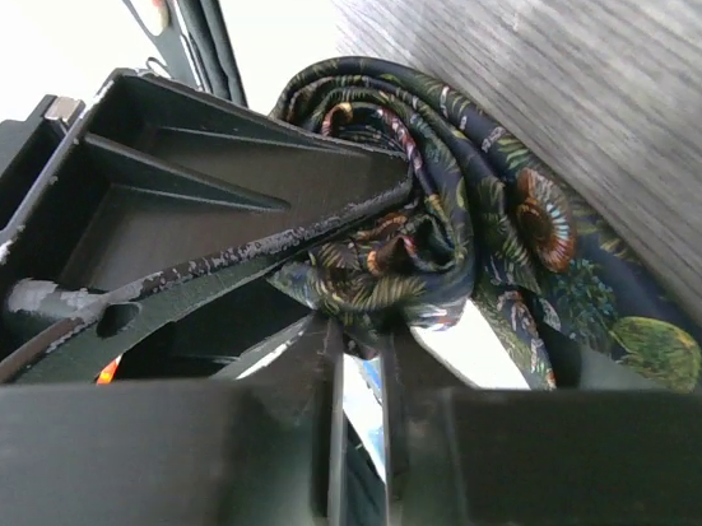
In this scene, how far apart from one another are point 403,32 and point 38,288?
0.344 feet

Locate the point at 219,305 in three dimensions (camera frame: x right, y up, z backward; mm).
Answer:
(-41, -13, -158)

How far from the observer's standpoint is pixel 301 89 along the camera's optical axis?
145 mm

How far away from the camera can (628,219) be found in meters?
0.092

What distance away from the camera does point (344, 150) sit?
0.136 metres

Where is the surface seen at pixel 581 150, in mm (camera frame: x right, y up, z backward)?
(45, 22, -94)

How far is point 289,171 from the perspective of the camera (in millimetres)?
133

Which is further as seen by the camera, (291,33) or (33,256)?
(291,33)

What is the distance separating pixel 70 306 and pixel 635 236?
0.363ft

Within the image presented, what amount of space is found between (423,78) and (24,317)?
105 millimetres

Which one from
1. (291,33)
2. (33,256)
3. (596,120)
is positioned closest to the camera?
(596,120)

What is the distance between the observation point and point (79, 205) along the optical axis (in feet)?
0.392

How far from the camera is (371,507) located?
998mm

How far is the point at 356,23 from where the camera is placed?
0.496 ft

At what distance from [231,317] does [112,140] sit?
61mm

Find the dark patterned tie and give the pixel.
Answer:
[501,227]

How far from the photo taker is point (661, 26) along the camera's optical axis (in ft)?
0.224

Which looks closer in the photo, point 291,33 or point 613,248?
point 613,248
